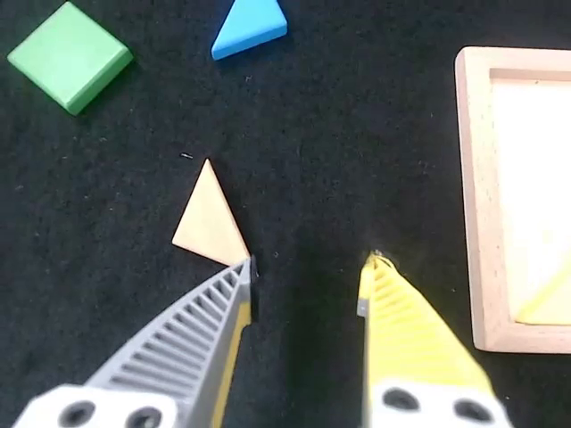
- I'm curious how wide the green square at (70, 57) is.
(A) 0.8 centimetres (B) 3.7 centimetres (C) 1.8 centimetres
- (B)
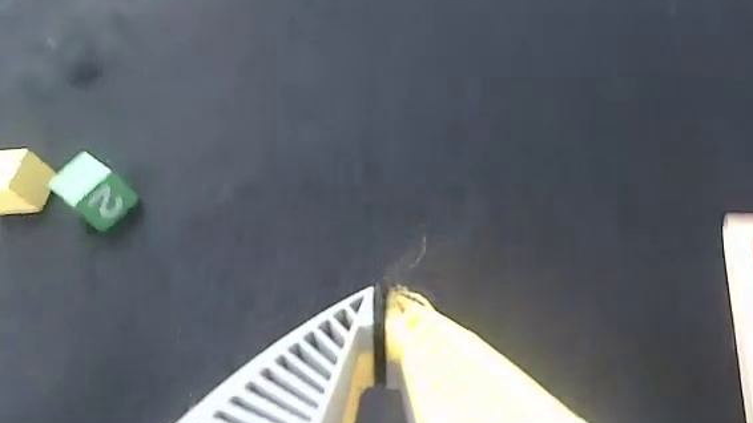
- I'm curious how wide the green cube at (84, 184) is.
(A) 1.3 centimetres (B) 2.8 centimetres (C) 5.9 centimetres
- (B)
